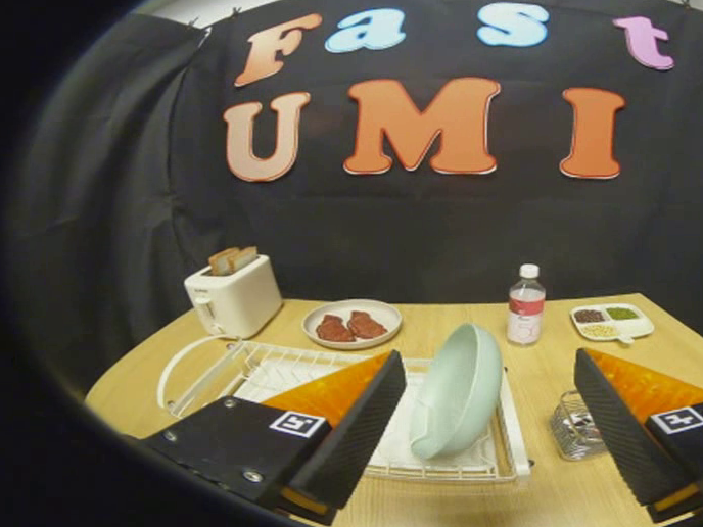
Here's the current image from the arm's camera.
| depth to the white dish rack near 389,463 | 32.0 centimetres |
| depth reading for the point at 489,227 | 66.9 centimetres |
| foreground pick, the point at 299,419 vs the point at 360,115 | the point at 299,419 |
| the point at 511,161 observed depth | 60.8 centimetres |
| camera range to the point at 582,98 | 50.3 centimetres |
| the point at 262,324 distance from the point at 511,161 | 66.3 centimetres |
